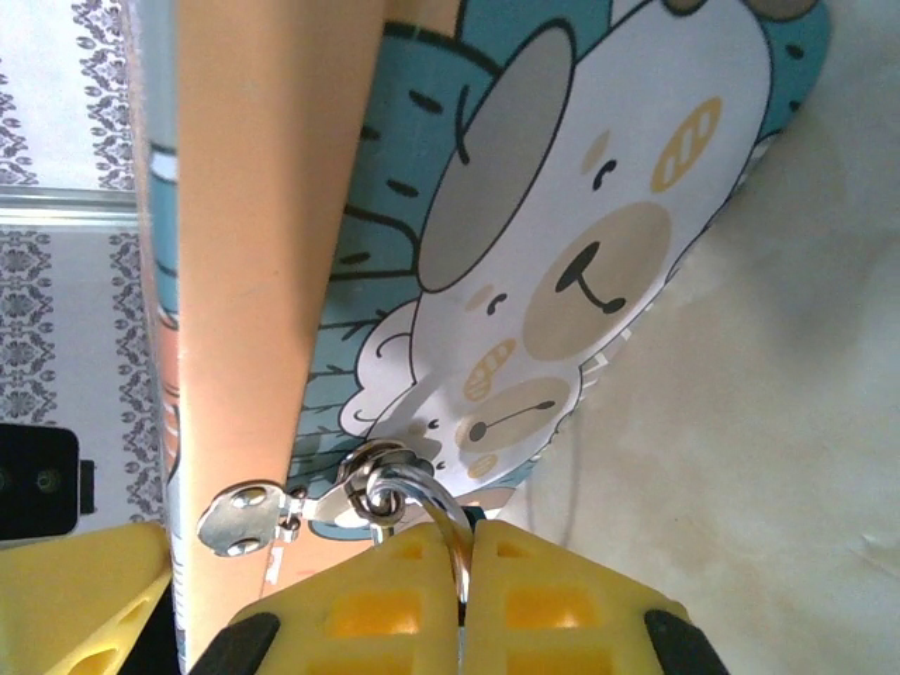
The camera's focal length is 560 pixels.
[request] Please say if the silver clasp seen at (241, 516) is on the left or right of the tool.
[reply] Left.
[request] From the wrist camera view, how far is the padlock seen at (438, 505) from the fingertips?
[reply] 1.0 centimeters.
